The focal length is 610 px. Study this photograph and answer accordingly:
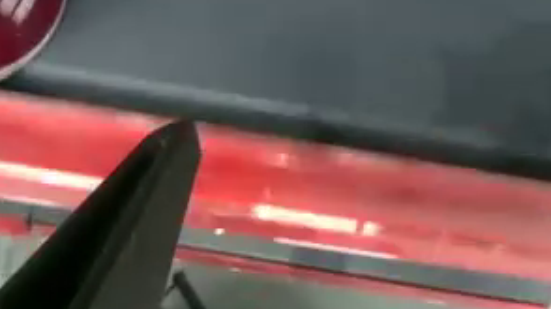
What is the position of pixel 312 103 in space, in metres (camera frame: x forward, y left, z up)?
(0.202, -0.012, 0.016)

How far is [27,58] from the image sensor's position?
0.713ft

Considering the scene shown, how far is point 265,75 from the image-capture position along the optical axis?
0.207m

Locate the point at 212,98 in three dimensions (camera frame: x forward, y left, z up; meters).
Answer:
(0.207, 0.020, 0.018)

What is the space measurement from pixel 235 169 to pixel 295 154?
0.023m

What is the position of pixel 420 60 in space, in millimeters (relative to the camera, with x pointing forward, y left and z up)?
(201, -48, 31)

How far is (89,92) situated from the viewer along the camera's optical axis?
0.218 meters

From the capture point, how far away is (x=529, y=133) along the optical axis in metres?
0.189

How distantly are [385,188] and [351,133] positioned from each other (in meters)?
0.022

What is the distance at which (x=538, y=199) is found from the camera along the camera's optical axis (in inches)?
7.50

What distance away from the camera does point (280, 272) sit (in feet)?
3.415

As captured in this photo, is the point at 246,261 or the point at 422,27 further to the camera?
the point at 246,261

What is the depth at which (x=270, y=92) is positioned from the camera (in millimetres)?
205

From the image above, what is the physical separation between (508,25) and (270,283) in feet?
3.059

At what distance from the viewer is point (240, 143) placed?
206 mm

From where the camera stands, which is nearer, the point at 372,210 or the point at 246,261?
the point at 372,210

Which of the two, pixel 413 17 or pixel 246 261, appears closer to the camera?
pixel 413 17

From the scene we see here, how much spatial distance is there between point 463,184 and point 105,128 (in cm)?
12.0

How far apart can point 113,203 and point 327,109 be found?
0.110 metres

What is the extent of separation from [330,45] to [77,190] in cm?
10.4

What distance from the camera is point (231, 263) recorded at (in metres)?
1.050
